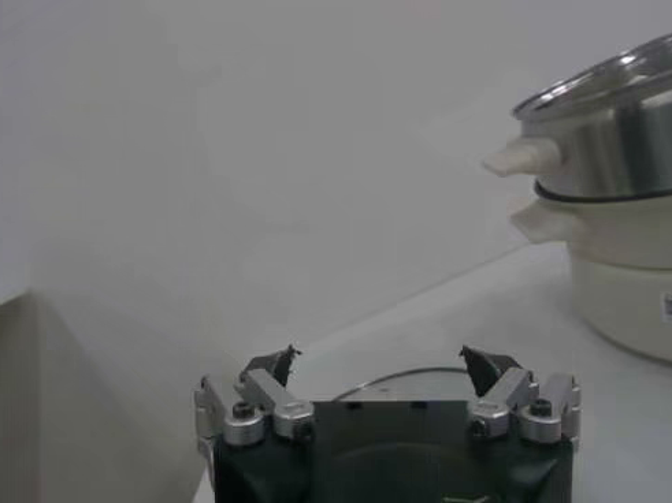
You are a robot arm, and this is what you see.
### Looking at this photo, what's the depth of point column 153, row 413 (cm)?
73.9 centimeters.

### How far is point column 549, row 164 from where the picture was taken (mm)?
325 millimeters.

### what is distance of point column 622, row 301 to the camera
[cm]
33.3 centimeters.

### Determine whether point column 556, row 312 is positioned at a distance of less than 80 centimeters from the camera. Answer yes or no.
Yes.

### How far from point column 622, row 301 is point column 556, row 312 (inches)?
5.8 inches.

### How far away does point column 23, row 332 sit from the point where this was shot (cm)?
69.2 centimeters.

